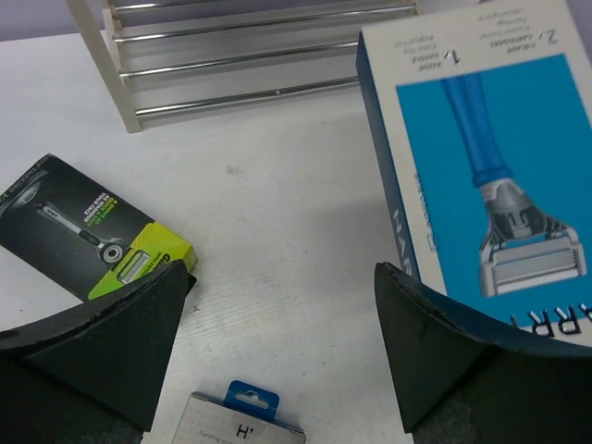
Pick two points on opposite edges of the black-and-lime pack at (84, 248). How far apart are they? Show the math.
True size: about 9.7 cm
Opposite edges: (61, 285), (119, 197)
Size in pixels = sqrt((119 - 61)^2 + (285 - 197)^2) = 105 px
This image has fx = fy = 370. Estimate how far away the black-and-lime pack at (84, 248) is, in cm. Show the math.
Depth = focal length * true size / size in pixels = 370 * 9.7 / 105 = 34.2 cm
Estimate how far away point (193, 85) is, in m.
0.485
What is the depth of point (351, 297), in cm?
41.1
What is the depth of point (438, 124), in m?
0.190
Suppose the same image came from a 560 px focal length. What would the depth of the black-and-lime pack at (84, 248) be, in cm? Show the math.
Depth = focal length * true size / size in pixels = 560 * 9.7 / 105 = 51.7 cm
